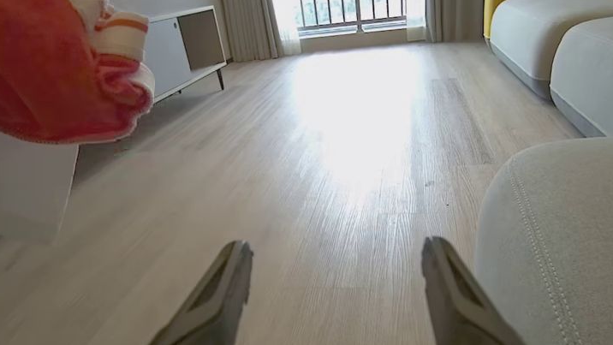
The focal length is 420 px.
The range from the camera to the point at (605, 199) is 0.38 m.
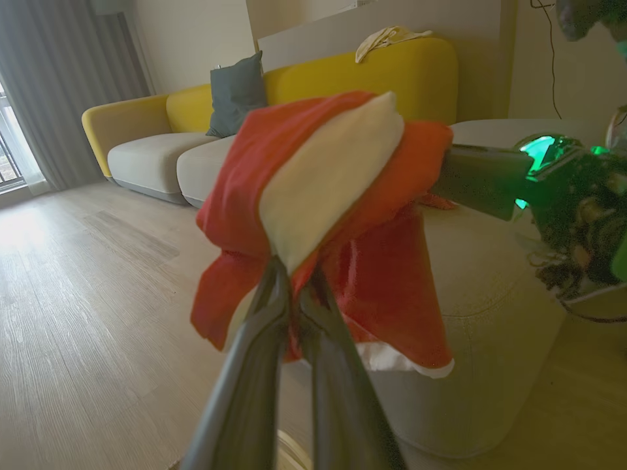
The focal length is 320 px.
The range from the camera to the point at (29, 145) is 2.54 m.
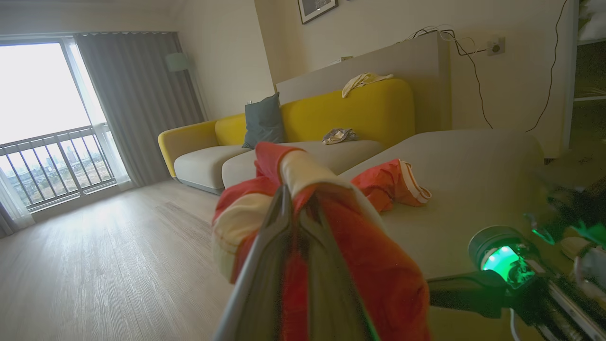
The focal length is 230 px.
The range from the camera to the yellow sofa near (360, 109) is 1.39 m.
